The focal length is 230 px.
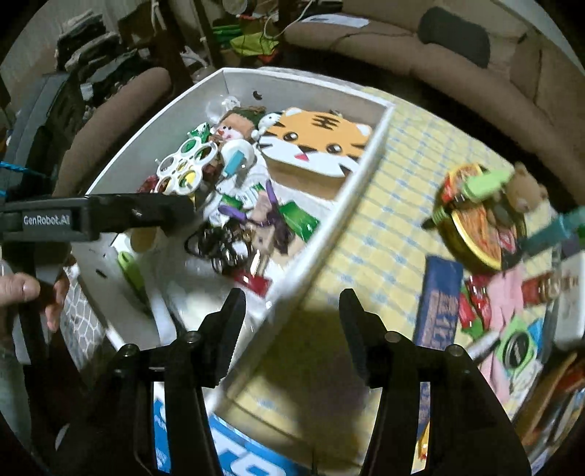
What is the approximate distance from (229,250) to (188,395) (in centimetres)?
22.2

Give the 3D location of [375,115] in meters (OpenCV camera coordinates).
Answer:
(0.112, -0.161, 0.255)

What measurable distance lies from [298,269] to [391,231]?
0.546 feet

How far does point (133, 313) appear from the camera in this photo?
0.212 metres

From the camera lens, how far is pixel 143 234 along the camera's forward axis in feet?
0.806

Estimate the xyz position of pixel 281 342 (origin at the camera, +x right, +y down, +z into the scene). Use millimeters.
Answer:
(-11, 117, 229)

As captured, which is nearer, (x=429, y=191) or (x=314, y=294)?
(x=314, y=294)

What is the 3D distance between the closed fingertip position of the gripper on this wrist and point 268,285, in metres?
0.124

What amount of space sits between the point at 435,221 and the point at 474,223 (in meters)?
0.057

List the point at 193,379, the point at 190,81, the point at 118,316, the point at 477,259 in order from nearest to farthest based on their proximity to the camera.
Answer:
1. the point at 193,379
2. the point at 118,316
3. the point at 477,259
4. the point at 190,81

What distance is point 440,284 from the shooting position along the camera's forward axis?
21.9cm

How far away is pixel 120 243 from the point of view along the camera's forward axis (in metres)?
0.290

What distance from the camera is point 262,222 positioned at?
26.2 cm

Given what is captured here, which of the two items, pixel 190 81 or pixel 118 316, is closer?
pixel 118 316

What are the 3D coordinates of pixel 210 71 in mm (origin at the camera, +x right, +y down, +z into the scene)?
(-442, -900, 935)

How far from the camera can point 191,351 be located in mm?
69

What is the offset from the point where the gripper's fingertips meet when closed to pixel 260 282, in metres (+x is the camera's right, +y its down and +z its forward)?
(-0.035, 0.015, 0.118)

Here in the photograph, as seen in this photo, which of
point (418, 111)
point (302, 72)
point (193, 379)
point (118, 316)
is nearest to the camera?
point (193, 379)

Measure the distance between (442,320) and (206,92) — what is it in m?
0.489

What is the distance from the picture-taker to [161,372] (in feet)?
0.207

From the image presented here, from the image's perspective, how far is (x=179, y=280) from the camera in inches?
10.11

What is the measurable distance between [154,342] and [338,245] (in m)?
0.241

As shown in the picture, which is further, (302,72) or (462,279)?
(302,72)

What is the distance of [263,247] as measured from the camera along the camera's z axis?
249 millimetres

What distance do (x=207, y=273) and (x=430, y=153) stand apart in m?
0.396

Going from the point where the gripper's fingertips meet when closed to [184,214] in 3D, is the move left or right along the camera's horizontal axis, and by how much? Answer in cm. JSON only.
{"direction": "left", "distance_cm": 6.8}

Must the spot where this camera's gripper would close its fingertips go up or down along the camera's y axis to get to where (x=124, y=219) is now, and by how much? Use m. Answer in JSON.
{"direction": "up", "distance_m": 0.045}
